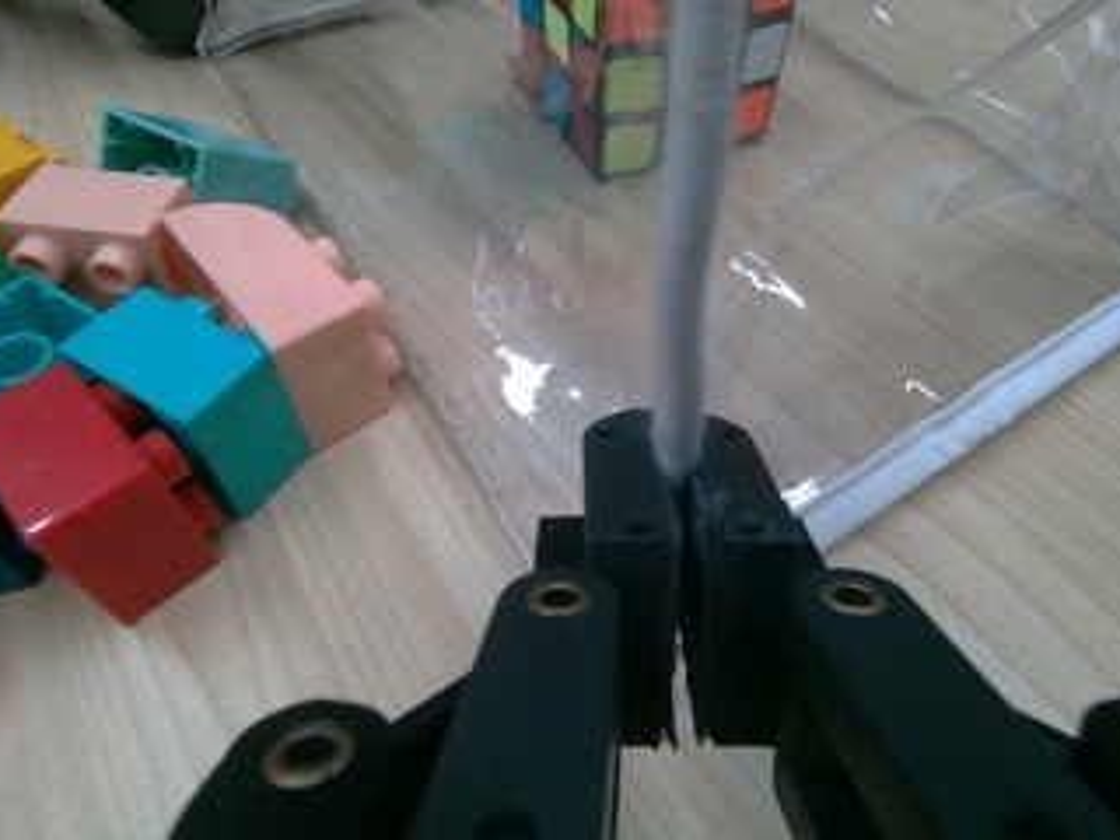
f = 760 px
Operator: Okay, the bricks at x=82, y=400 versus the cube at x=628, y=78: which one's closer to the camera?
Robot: The bricks
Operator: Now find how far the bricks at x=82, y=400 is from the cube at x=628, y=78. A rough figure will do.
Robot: 14 cm
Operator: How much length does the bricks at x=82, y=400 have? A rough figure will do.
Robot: 4 cm
